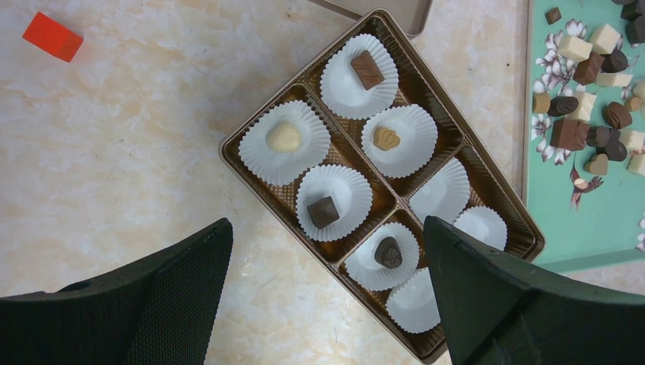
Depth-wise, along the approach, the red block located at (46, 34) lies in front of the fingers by 0.179 m.
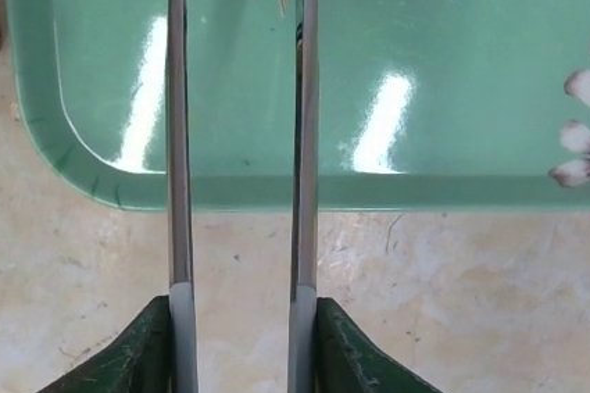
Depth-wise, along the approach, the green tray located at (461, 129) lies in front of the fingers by 0.107 m.
